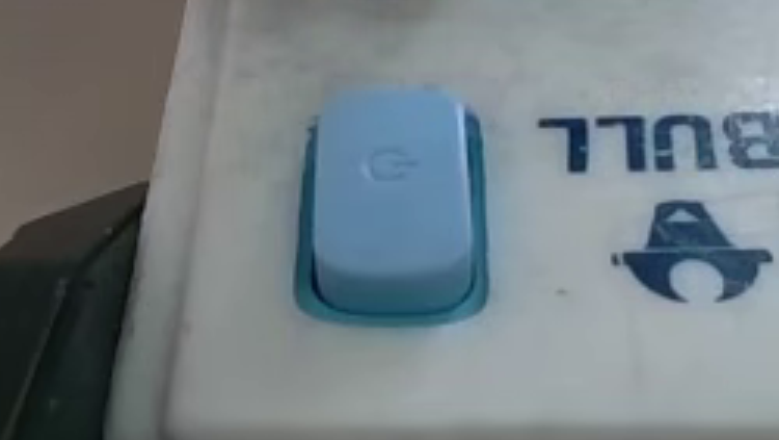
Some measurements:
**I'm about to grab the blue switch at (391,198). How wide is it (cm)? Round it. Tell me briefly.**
For the blue switch at (391,198), the width is 1 cm.

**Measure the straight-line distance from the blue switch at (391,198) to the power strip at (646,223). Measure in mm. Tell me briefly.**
Between the blue switch at (391,198) and the power strip at (646,223), the distance is 19 mm.

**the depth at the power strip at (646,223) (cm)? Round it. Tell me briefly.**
The power strip at (646,223) is at a depth of 9 cm.

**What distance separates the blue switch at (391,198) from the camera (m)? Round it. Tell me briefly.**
From where the picture was taken, the blue switch at (391,198) is about 0.08 m away.

